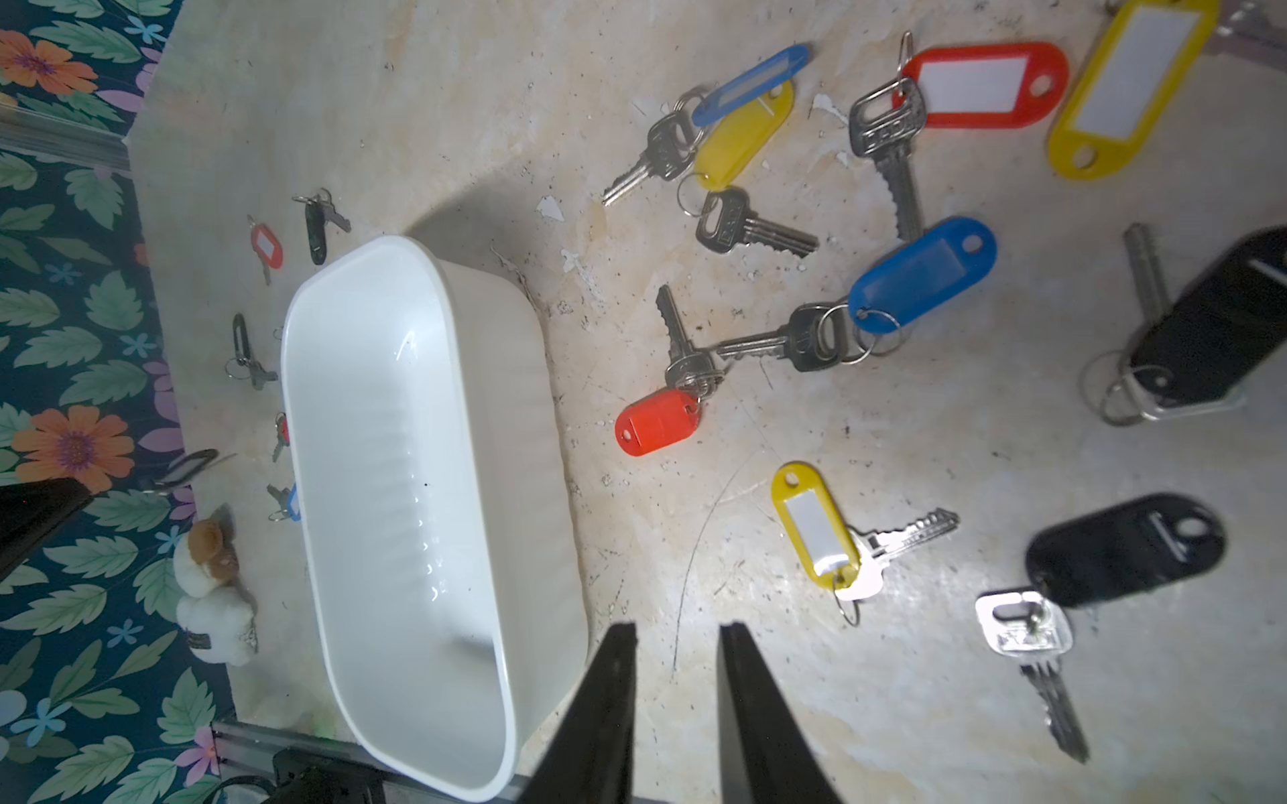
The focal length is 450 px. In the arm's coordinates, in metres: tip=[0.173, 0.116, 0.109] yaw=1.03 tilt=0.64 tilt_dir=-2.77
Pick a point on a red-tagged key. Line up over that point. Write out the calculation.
Red-tagged key: at (663, 417)
Going straight down, the gripper lands at: (788, 510)
Error right in the picture ≈ -0.058 m
Error up in the picture ≈ 0.032 m
Picture right, in the arm's axes = (cos(yaw), sin(yaw)) = (cos(1.03), sin(1.03)) = (0.515, 0.857)
Picture up, in the arm's axes = (-sin(yaw), cos(yaw)) = (-0.857, 0.515)
Move = error right × picture right + error up × picture up = -0.058 × (0.515, 0.857) + 0.032 × (-0.857, 0.515) = (-0.057, -0.033) m
Goal = tip + move = (0.173, 0.116) + (-0.057, -0.033) = (0.116, 0.083) m
Distance to move = √((-0.057)² + (-0.033)²) = 0.066 m
Already lined up (within 0.02 m)? 0.066 ≥ 0.02, so no
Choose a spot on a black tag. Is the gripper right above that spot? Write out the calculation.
Black tag: at (1150, 543)
Going straight down, the gripper lands at: (788, 510)
Error right in the picture ≈ 0.104 m
Error up in the picture ≈ 0.008 m (measured in the arm's xy plane; from this camera angle, the point appears below the landing spot)
Picture right, in the arm's axes = (cos(yaw), sin(yaw)) = (cos(1.03), sin(1.03)) = (0.515, 0.857)
Picture up, in the arm's axes = (-sin(yaw), cos(yaw)) = (-0.857, 0.515)
Move = error right × picture right + error up × picture up = 0.104 × (0.515, 0.857) + 0.008 × (-0.857, 0.515) = (0.047, 0.093) m
Goal = tip + move = (0.173, 0.116) + (0.047, 0.093) = (0.220, 0.209) m
Distance to move = √(0.047² + 0.093²) = 0.104 m
Lined up (within 0.02 m)? 0.104 ≥ 0.02, so no
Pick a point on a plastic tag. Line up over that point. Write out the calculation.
Plastic tag: at (1159, 31)
Going straight down, the gripper lands at: (788, 510)
Error right in the picture ≈ 0.096 m
Error up in the picture ≈ 0.143 m
Picture right, in the arm's axes = (cos(yaw), sin(yaw)) = (cos(1.03), sin(1.03)) = (0.515, 0.857)
Picture up, in the arm's axes = (-sin(yaw), cos(yaw)) = (-0.857, 0.515)
Move = error right × picture right + error up × picture up = 0.096 × (0.515, 0.857) + 0.143 × (-0.857, 0.515) = (-0.073, 0.156) m
Goal = tip + move = (0.173, 0.116) + (-0.073, 0.156) = (0.100, 0.272) m
Distance to move = √((-0.073)² + 0.156²) = 0.172 m
Already lined up (within 0.02 m)? 0.172 ≥ 0.02, so no
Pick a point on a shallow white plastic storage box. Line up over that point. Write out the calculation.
Shallow white plastic storage box: at (426, 459)
Going straight down, the gripper lands at: (788, 510)
Error right in the picture ≈ -0.243 m
Error up in the picture ≈ -0.009 m (measured in the arm's xy plane; from this camera angle, the point appears above the landing spot)
Picture right, in the arm's axes = (cos(yaw), sin(yaw)) = (cos(1.03), sin(1.03)) = (0.515, 0.857)
Picture up, in the arm's axes = (-sin(yaw), cos(yaw)) = (-0.857, 0.515)
Move = error right × picture right + error up × picture up = -0.243 × (0.515, 0.857) + (-0.009) × (-0.857, 0.515) = (-0.117, -0.213) m
Goal = tip + move = (0.173, 0.116) + (-0.117, -0.213) = (0.056, -0.097) m
Distance to move = √((-0.117)² + (-0.213)²) = 0.243 m
Already lined up (within 0.02 m)? 0.243 ≥ 0.02, so no
